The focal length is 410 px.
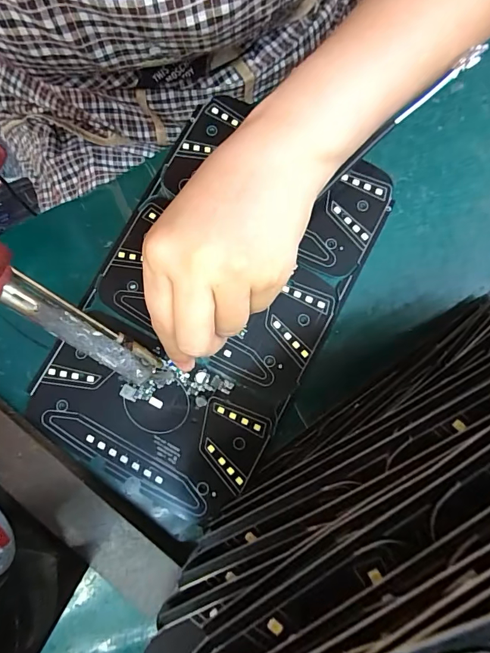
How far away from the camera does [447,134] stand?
10.67 inches

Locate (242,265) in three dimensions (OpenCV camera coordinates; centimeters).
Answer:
(-0.3, -2.6, 17.1)

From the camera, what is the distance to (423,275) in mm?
261

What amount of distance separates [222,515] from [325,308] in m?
0.130

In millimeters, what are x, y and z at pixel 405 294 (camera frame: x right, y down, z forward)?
(93, -20, 258)

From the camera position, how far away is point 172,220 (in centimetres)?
17.4

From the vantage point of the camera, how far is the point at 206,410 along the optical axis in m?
0.234

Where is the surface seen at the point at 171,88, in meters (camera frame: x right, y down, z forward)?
(-0.061, -0.189, 0.311)

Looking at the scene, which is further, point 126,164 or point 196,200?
point 126,164

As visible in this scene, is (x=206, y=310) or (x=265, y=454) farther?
(x=265, y=454)

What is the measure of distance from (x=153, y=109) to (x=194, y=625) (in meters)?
0.338

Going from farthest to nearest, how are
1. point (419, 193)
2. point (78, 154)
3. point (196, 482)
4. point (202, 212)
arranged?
1. point (78, 154)
2. point (419, 193)
3. point (196, 482)
4. point (202, 212)

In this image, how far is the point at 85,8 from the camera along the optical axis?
183mm

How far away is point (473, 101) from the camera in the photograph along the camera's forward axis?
274mm

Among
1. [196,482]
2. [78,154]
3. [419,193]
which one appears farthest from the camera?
[78,154]

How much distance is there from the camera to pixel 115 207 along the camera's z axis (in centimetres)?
24.1

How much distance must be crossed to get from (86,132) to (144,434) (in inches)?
11.02

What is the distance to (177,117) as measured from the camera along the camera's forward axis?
332 mm

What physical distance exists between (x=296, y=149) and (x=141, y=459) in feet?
0.591

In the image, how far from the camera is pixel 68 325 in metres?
0.180

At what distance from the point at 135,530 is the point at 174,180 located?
20.0 cm

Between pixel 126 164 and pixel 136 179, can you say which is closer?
pixel 136 179
